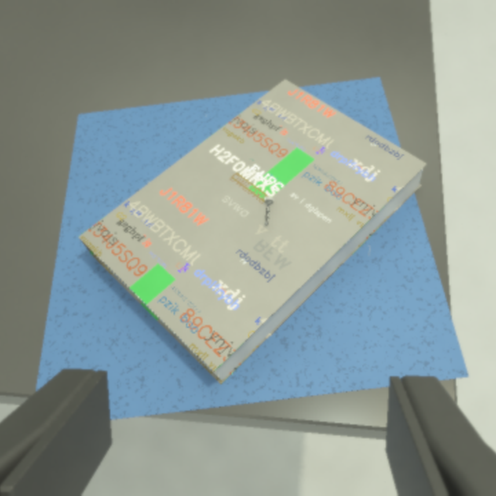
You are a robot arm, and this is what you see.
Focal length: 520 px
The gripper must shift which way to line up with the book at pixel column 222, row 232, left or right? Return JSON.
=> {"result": "left"}
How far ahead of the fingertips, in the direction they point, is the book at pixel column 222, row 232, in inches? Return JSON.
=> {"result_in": 11.2}
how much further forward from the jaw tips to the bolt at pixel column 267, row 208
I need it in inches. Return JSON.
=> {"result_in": 11.4}
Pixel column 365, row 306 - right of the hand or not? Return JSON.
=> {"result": true}
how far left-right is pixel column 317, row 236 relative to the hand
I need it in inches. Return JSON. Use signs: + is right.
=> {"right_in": 1.0}
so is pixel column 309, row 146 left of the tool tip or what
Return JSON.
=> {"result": false}
